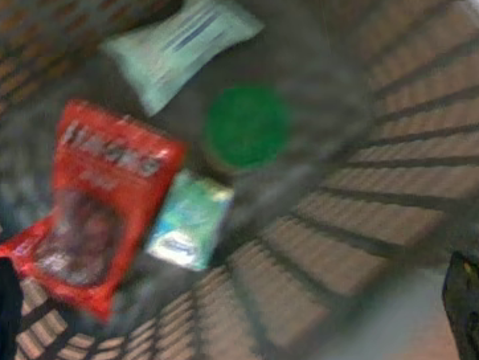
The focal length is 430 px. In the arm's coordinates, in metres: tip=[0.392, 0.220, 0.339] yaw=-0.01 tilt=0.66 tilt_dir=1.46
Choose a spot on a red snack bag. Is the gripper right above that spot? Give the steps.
Red snack bag: at (118, 160)
Spot straight below the gripper: (207, 231)
Gap right in the picture: about -0.080 m
Gap up in the picture: about 0.059 m
Picture right, in the arm's axes = (cos(yaw), sin(yaw)) = (cos(-0.01), sin(-0.01)) = (1.000, -0.010)
Picture up, in the arm's axes = (-sin(yaw), cos(yaw)) = (0.010, 1.000)
Move = gap right * picture right + gap up * picture up = -0.080 * (1.000, -0.010) + 0.059 * (0.010, 1.000) = (-0.079, 0.060) m
Goal = tip + move = (0.392, 0.220) + (-0.079, 0.060) = (0.313, 0.280) m
Distance to move = sqrt((-0.079)^2 + 0.060^2) = 0.099 m
Lined up (within 0.02 m)? 0.099 >= 0.02, so no
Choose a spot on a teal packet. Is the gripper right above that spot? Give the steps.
Teal packet: at (183, 240)
Spot straight below the gripper: (207, 231)
Gap right in the picture: about -0.021 m
Gap up in the picture: about -0.008 m
Picture right, in the arm's axes = (cos(yaw), sin(yaw)) = (cos(-0.01), sin(-0.01)) = (1.000, -0.010)
Picture up, in the arm's axes = (-sin(yaw), cos(yaw)) = (0.010, 1.000)
Move = gap right * picture right + gap up * picture up = -0.021 * (1.000, -0.010) + (-0.008) * (0.010, 1.000) = (-0.021, -0.008) m
Goal = tip + move = (0.392, 0.220) + (-0.021, -0.008) = (0.371, 0.212) m
Distance to move = sqrt((-0.021)^2 + (-0.008)^2) = 0.022 m
Lined up (within 0.02 m)? 0.022 >= 0.02, so no
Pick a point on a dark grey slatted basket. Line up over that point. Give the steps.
Dark grey slatted basket: at (453, 0)
Spot straight below the gripper: (207, 231)
Gap right in the picture: about 0.155 m
Gap up in the picture: about 0.154 m
Picture right, in the arm's axes = (cos(yaw), sin(yaw)) = (cos(-0.01), sin(-0.01)) = (1.000, -0.010)
Picture up, in the arm's axes = (-sin(yaw), cos(yaw)) = (0.010, 1.000)
Move = gap right * picture right + gap up * picture up = 0.155 * (1.000, -0.010) + 0.154 * (0.010, 1.000) = (0.157, 0.152) m
Goal = tip + move = (0.392, 0.220) + (0.157, 0.152) = (0.549, 0.372) m
Distance to move = sqrt(0.157^2 + 0.152^2) = 0.219 m
Lined up before moving (within 0.02 m)? 0.219 >= 0.02, so no
